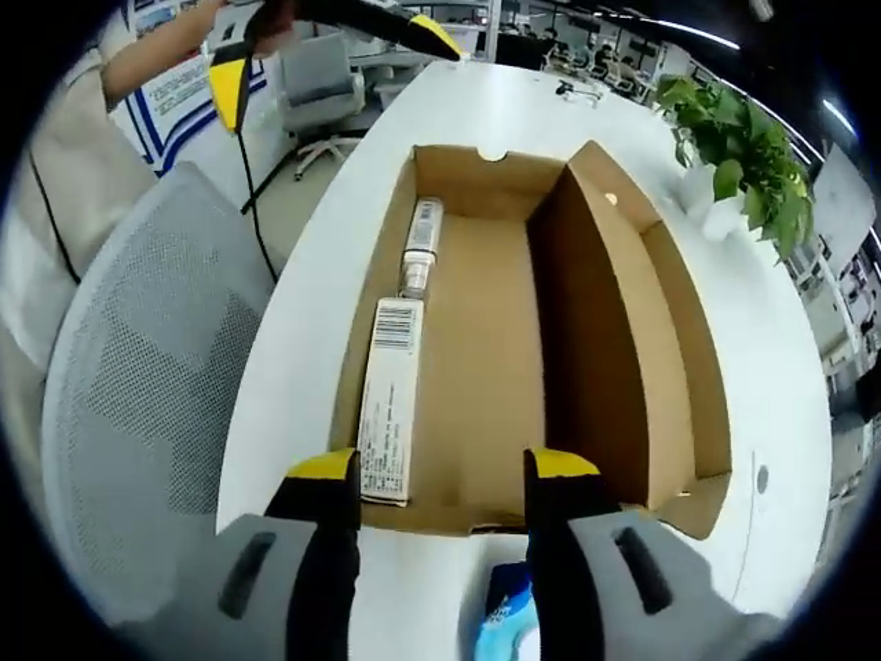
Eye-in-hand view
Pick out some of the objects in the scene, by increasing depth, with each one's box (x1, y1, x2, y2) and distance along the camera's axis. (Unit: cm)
1. white rectangular box: [358, 299, 424, 507], 15.1 cm
2. open brown cardboard box: [332, 143, 731, 538], 22.6 cm
3. white bottle: [401, 198, 443, 300], 23.8 cm

